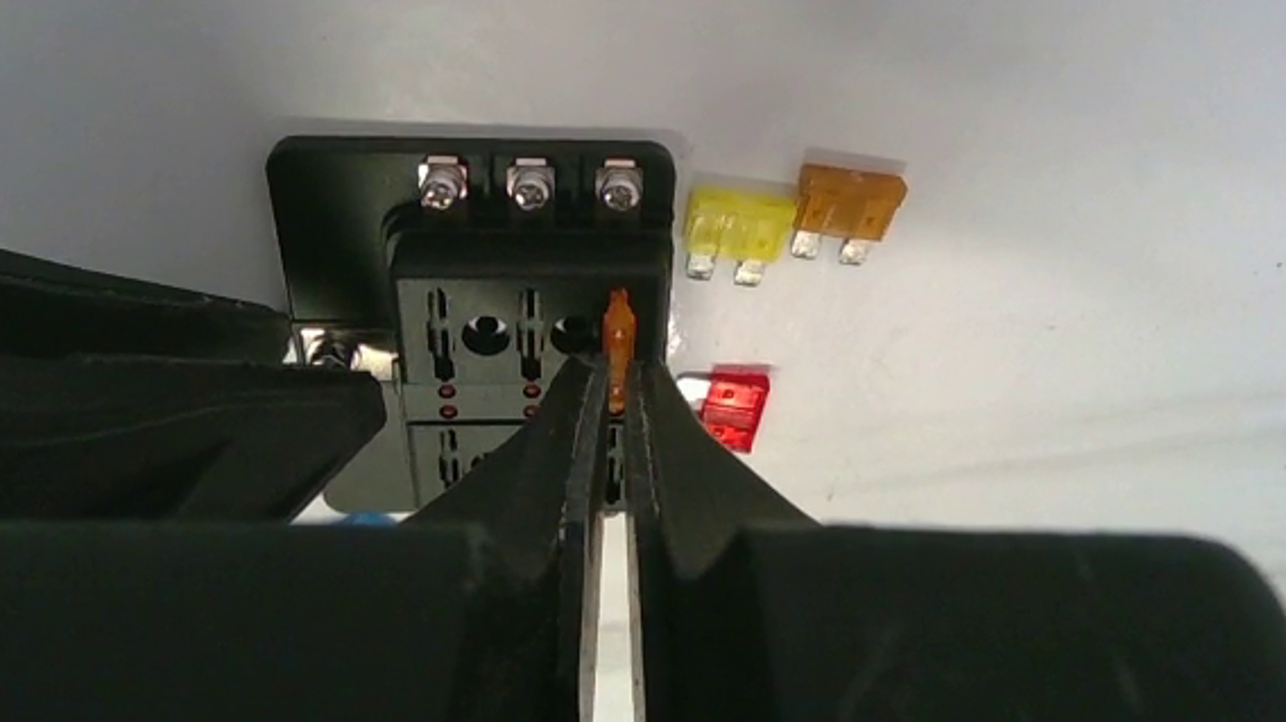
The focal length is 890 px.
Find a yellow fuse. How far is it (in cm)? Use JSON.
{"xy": [732, 222], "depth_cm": 16.2}
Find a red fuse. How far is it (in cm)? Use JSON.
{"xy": [739, 392], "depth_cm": 18.4}
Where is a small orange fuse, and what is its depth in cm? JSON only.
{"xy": [616, 317], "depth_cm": 15.3}
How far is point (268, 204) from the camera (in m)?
0.16
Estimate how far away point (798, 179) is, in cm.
16.2
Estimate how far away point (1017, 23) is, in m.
0.15
